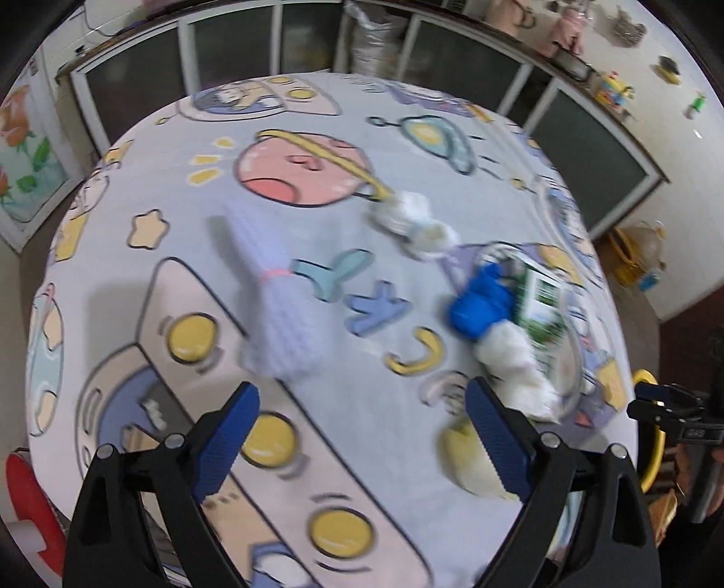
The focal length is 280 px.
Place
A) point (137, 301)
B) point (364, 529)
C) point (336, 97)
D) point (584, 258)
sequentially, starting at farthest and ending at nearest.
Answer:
point (336, 97) > point (584, 258) > point (137, 301) > point (364, 529)

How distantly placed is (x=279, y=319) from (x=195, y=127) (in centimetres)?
34.2

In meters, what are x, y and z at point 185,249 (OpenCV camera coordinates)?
(-0.164, -0.055, 0.217)

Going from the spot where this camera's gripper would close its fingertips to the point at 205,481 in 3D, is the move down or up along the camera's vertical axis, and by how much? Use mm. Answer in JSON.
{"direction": "down", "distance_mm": 18}

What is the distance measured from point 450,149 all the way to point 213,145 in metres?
0.339

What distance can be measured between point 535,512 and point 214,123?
0.479m

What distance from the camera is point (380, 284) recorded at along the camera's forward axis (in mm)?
242

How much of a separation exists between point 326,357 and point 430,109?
1.568 feet

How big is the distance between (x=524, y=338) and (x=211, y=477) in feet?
0.770

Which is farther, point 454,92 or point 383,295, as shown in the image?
point 454,92

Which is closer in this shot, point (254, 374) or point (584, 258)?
point (254, 374)

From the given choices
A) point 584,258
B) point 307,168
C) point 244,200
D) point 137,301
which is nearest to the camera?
point 137,301

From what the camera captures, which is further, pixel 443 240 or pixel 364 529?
pixel 443 240

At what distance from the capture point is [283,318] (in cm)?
18.9

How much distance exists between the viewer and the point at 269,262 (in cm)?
20.0

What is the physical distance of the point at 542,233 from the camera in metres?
0.330

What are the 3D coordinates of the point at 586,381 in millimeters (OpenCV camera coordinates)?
(274, 89, 248)

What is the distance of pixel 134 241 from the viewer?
0.675ft

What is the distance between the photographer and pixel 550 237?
0.332m

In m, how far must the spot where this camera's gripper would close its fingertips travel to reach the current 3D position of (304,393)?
0.080

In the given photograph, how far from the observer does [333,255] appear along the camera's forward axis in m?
0.245

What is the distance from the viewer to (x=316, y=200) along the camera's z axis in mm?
266

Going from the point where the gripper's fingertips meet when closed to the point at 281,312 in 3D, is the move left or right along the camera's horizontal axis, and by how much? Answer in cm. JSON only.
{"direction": "left", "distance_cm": 5.6}

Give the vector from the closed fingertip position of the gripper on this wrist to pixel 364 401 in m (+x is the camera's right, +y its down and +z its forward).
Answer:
(0.002, 0.035, 0.068)

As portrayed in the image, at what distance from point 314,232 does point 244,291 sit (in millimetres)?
85

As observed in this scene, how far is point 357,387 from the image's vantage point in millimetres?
202

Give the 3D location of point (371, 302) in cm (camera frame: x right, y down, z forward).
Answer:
(0.8, -0.5, 23.3)
